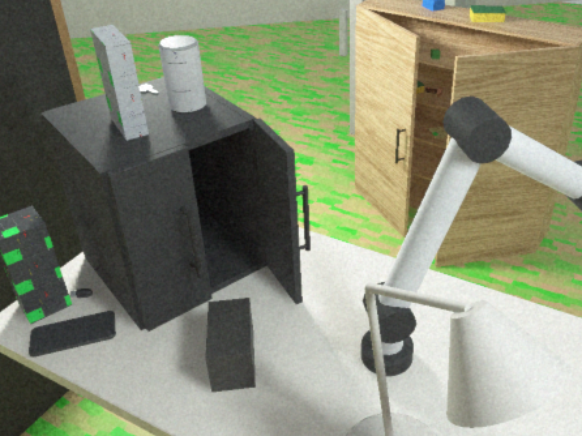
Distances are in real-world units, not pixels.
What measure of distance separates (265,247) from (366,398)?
0.374 m

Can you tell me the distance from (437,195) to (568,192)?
0.248 meters

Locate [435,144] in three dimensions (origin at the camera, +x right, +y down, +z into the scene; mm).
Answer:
(537, -274, 2257)

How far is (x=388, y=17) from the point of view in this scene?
2.284 m

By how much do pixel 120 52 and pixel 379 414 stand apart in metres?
0.675

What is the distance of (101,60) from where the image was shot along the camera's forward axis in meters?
1.002

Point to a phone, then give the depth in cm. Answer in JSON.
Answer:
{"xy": [72, 333], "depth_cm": 113.4}

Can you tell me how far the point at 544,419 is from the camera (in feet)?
3.070

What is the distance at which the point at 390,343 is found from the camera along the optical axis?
0.998 m

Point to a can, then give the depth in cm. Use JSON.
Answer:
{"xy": [183, 73], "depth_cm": 105.1}

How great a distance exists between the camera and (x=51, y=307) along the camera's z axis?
1.180 meters

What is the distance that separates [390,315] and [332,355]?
6.69 inches

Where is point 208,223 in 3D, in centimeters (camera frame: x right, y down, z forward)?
(-18.1, 1.2, 136.9)

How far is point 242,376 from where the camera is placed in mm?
1003

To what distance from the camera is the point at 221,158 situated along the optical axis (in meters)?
1.224

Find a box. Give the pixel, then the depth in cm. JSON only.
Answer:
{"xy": [230, 345], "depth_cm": 99.1}

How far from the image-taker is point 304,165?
2.797 m

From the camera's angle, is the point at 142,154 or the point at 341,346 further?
the point at 341,346

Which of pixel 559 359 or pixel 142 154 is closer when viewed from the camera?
pixel 559 359
